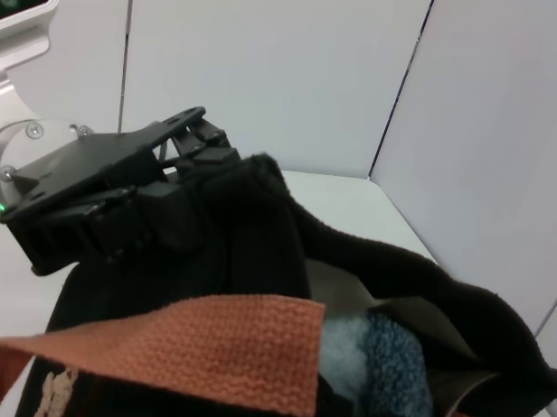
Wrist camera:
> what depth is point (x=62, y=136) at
25.9 cm.
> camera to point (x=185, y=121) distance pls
Its depth is about 21.4 cm.
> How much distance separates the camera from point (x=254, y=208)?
Roughly 14.4 cm.
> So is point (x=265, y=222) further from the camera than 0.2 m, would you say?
No
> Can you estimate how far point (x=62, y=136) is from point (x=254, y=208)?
About 15.3 cm, straight-line.
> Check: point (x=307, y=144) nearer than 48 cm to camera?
No
